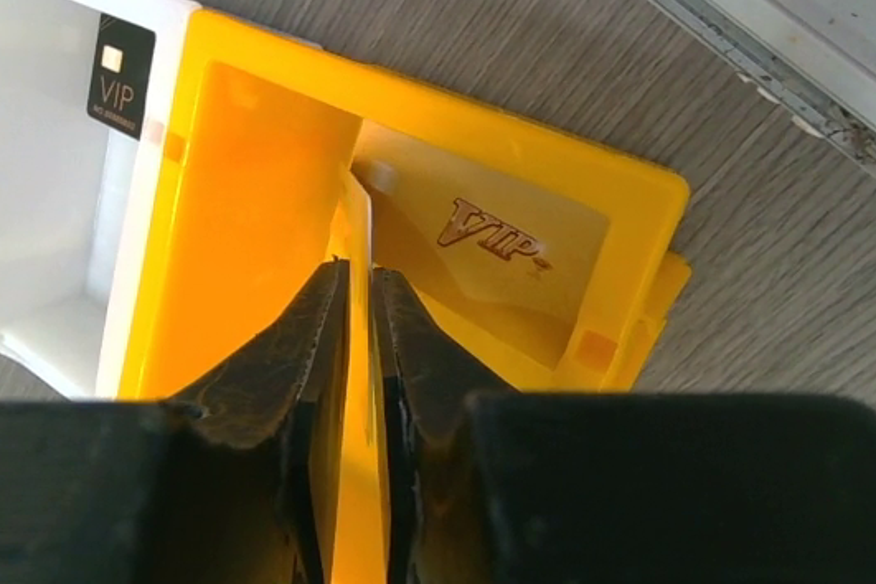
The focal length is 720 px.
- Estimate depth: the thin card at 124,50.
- 275 millimetres.
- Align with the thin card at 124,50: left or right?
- Left.
